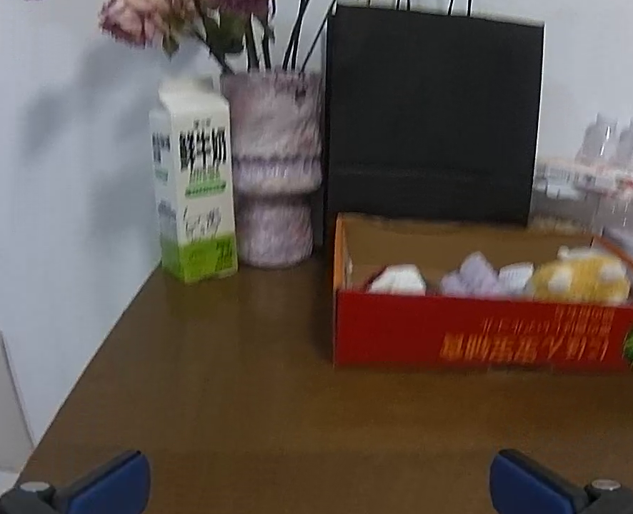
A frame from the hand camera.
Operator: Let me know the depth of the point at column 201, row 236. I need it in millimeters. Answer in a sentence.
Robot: Relative to the camera, the point at column 201, row 236 sits at a depth of 609 mm.
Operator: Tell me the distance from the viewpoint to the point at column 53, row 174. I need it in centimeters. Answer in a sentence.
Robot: The depth of the point at column 53, row 174 is 74.3 cm.
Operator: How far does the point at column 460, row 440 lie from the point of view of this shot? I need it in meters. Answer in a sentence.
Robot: Measured from the camera, the point at column 460, row 440 is 0.343 m away.
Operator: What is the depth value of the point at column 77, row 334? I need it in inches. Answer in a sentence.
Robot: The camera is separated from the point at column 77, row 334 by 32.6 in.
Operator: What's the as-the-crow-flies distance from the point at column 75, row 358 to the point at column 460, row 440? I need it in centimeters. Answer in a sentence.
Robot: Between the point at column 75, row 358 and the point at column 460, row 440, the distance is 71.8 cm.
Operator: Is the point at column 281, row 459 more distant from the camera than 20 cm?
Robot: Yep
